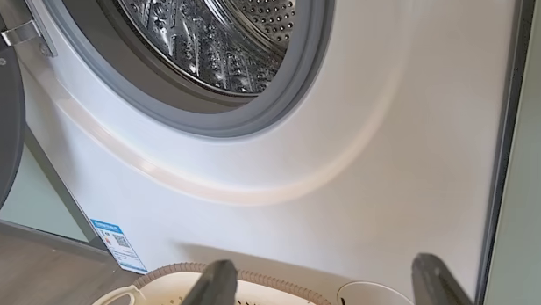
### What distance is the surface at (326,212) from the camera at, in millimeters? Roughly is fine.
447 mm

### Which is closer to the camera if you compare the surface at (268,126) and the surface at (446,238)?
the surface at (446,238)

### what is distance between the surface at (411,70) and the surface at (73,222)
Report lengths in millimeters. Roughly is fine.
653 mm

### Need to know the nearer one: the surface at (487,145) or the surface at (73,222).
the surface at (487,145)

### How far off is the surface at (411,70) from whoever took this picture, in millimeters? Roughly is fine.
321 mm

